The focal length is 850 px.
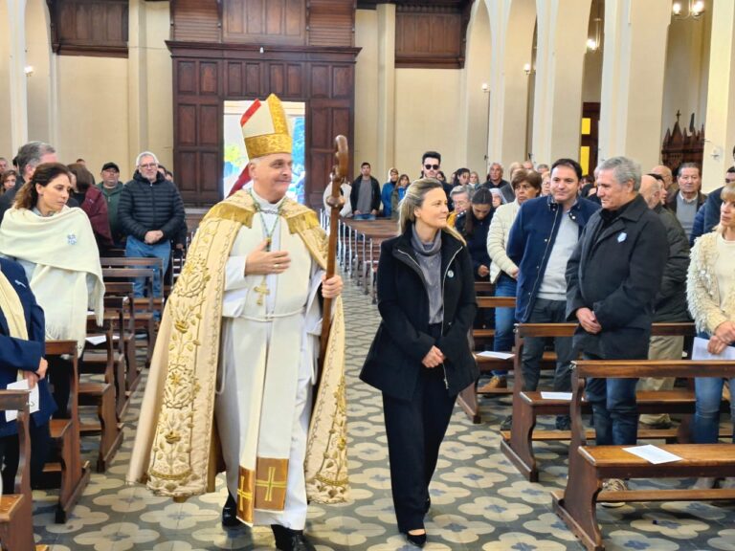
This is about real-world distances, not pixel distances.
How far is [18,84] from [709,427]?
13.3 meters

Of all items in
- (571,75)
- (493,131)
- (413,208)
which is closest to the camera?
(413,208)

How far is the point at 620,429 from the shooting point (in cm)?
428

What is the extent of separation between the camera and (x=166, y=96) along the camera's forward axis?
65.0 feet

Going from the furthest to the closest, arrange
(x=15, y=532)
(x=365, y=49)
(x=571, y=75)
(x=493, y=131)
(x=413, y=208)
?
(x=365, y=49)
(x=493, y=131)
(x=571, y=75)
(x=413, y=208)
(x=15, y=532)

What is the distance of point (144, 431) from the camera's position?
3596 mm

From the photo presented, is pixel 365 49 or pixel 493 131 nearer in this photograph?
pixel 493 131

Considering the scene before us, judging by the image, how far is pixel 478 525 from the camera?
162 inches

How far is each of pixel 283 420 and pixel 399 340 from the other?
0.61 m

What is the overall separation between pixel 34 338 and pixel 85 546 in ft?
3.14

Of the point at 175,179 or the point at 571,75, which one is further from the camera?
the point at 175,179

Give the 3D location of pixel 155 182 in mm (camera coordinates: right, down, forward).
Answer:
(-2084, -917, 8398)

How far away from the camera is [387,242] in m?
3.83

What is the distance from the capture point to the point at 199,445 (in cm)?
353

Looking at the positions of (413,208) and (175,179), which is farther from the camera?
(175,179)

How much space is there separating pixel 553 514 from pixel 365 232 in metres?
7.84

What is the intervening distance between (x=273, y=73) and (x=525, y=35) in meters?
6.21

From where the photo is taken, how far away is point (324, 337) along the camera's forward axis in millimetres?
3633

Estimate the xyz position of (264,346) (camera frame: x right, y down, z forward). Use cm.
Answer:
(-43, 30, 356)

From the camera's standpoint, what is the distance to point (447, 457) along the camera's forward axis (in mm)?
5164

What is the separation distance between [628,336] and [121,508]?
268 centimetres

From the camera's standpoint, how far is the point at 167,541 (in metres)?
3.87

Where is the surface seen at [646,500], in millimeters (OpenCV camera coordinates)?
(1331, 1076, 4078)
